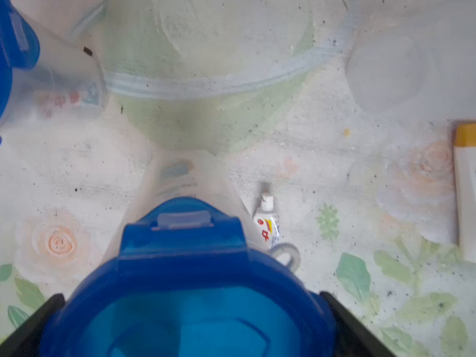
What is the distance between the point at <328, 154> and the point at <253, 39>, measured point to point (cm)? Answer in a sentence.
Taking depth into account, the point at <328, 154> and the point at <253, 39> are 12.7 cm apart.

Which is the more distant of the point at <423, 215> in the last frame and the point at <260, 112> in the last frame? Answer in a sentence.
Between the point at <423, 215> in the last frame and the point at <260, 112> in the last frame, the object deeper in the scene is the point at <423, 215> in the last frame.

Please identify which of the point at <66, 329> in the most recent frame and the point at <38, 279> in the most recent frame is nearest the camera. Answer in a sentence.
Measured from the camera, the closer of the point at <66, 329> in the most recent frame and the point at <38, 279> in the most recent frame is the point at <66, 329> in the most recent frame.

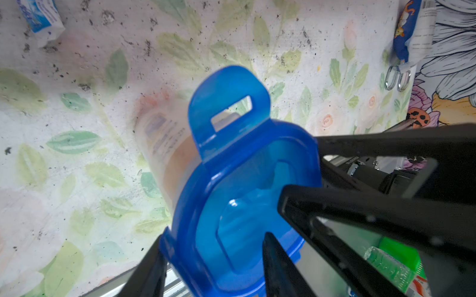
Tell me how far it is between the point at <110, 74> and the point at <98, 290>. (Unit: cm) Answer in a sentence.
The real-world distance between the point at <110, 74> and the point at <98, 290> is approximately 21.1 cm.

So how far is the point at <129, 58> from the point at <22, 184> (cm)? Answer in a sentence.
Between the point at <129, 58> and the point at <22, 184>, the distance is 12.8 cm.

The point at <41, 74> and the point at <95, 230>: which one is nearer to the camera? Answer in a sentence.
Of the point at <41, 74> and the point at <95, 230>, the lower depth value goes to the point at <41, 74>.

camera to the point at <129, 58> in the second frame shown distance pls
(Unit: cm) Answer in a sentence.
The distance between the camera and the point at <129, 58> in the second frame shown comes out to 16.4 cm.

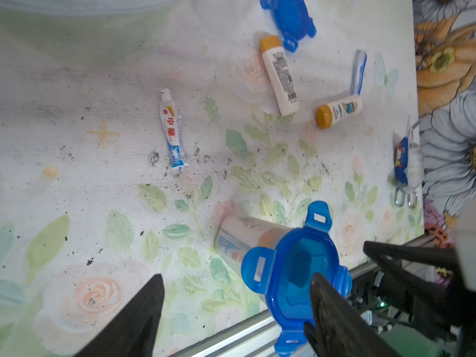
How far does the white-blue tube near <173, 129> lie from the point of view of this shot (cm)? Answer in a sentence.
The z-distance from the camera to the white-blue tube near <173, 129> is 25.3 cm.

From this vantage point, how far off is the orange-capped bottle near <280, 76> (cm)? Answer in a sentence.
From the lens, the orange-capped bottle near <280, 76> is about 32.1 cm away.

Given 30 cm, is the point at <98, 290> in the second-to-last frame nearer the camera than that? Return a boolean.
true

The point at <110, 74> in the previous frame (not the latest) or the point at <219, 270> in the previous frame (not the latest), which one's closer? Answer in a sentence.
Weighing the point at <219, 270> in the previous frame (not the latest) against the point at <110, 74> in the previous frame (not the latest) for camera distance, the nearer is the point at <219, 270> in the previous frame (not the latest).

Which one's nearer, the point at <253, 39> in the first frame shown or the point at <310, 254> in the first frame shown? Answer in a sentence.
The point at <253, 39> in the first frame shown and the point at <310, 254> in the first frame shown differ in depth, and the closer of them is the point at <253, 39> in the first frame shown.

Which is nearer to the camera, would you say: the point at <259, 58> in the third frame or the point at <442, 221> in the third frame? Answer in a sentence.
Checking the point at <259, 58> in the third frame against the point at <442, 221> in the third frame, the one with less depth is the point at <259, 58> in the third frame.

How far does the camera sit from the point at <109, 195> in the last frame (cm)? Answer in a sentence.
Looking through the camera, the point at <109, 195> in the last frame is about 23.6 cm away.

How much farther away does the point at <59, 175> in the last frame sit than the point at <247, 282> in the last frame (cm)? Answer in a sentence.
From the camera, the point at <59, 175> in the last frame is more distant than the point at <247, 282> in the last frame by 3.6 cm.

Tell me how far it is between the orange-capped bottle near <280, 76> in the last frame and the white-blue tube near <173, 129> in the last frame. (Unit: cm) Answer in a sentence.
The actual distance between the orange-capped bottle near <280, 76> in the last frame and the white-blue tube near <173, 129> in the last frame is close to 19.2 cm.

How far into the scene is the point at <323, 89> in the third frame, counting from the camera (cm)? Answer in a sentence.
The scene depth at the point at <323, 89> in the third frame is 40.4 cm.

